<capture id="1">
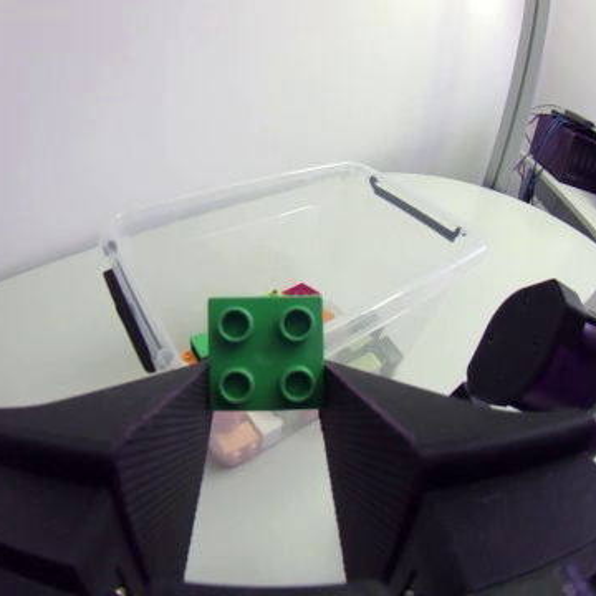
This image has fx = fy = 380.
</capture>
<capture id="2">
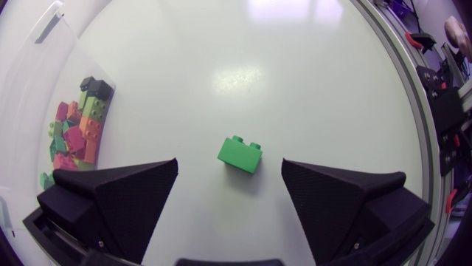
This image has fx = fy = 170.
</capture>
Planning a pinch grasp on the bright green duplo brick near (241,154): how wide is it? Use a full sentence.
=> The true width of the bright green duplo brick near (241,154) is 2.0 cm.
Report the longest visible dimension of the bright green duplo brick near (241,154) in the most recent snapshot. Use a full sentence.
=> In real life, the bright green duplo brick near (241,154) in the most recent snapshot is about 3.2 cm long.
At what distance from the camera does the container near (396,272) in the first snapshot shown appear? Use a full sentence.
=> In camera coordinates, the container near (396,272) in the first snapshot shown has a depth of 38.7 cm.
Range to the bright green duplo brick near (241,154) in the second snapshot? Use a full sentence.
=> The bright green duplo brick near (241,154) in the second snapshot is at a depth of 13.0 cm.
